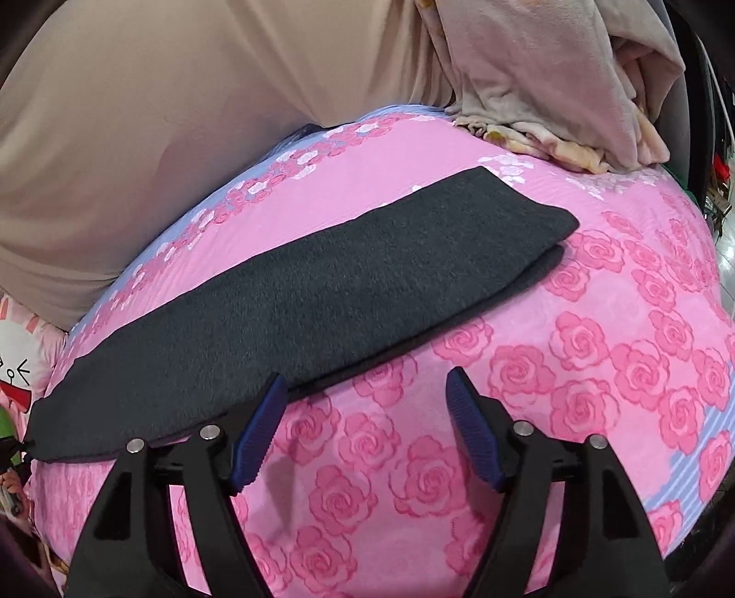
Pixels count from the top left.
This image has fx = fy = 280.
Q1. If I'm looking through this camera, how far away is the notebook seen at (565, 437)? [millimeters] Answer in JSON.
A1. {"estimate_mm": null}

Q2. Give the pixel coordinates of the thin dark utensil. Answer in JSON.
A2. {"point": null}

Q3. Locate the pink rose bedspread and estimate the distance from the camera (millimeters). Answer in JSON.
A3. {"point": [597, 368], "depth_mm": 88}

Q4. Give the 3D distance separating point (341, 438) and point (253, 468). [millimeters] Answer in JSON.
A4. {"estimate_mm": 54}

